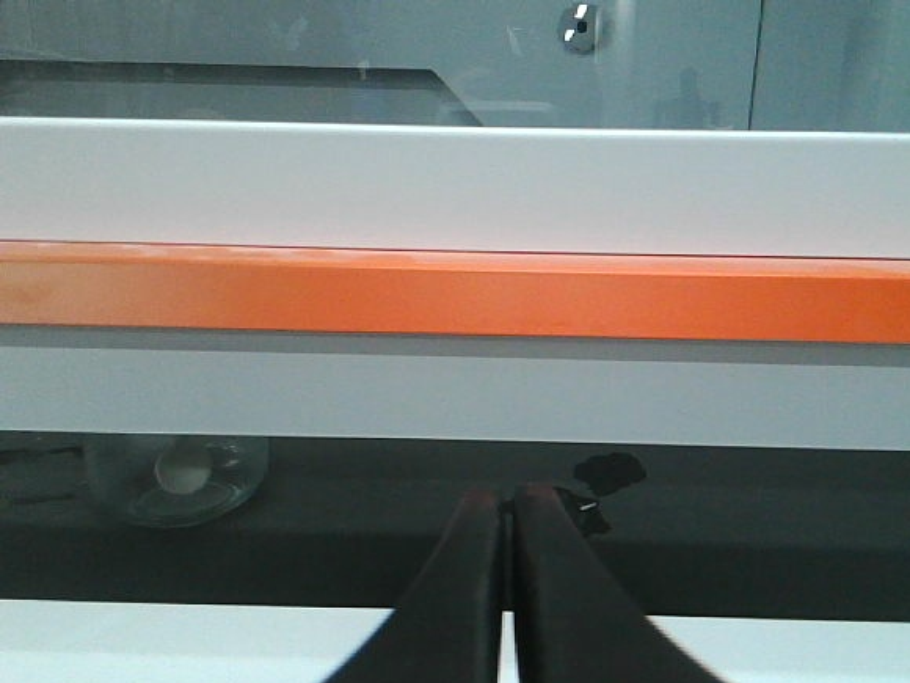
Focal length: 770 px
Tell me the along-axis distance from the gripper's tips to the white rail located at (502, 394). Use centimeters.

Approximately 11.8 centimeters

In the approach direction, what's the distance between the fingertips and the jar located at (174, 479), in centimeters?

Approximately 24.9 centimeters

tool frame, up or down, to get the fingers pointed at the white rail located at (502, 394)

Down

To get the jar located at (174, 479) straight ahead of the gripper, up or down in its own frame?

Down

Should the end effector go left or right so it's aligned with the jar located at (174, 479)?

Left

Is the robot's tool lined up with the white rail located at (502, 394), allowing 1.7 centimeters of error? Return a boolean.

False

